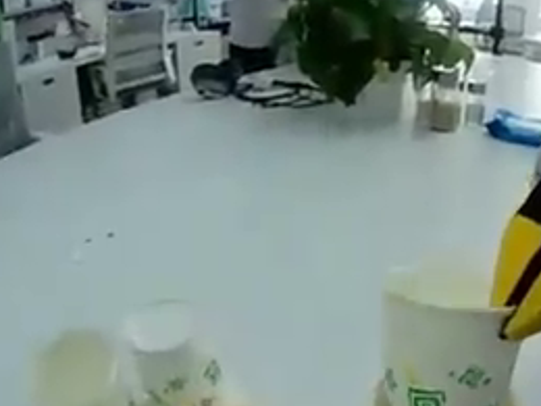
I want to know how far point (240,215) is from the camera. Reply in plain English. It's about 57.1 cm away.
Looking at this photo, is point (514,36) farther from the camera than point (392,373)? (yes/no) Yes
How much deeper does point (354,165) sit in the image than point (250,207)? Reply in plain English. Point (354,165) is 9.7 cm farther back.
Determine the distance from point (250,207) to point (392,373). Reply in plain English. Somewhere around 41.9 cm.
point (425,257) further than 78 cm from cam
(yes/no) No
